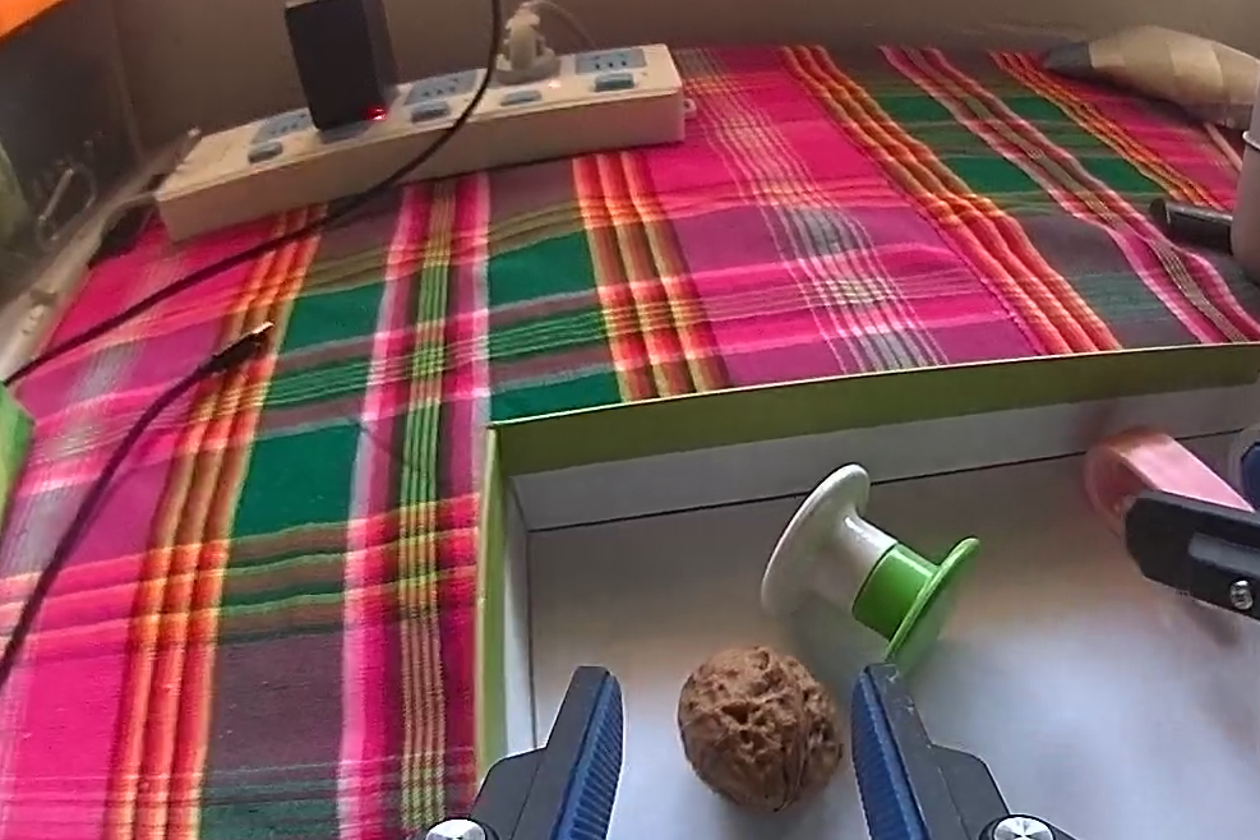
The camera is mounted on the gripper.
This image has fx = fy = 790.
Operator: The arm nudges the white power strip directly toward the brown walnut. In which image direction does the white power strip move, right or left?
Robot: right
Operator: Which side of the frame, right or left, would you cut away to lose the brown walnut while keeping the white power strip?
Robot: right
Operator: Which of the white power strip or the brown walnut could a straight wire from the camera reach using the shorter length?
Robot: the brown walnut
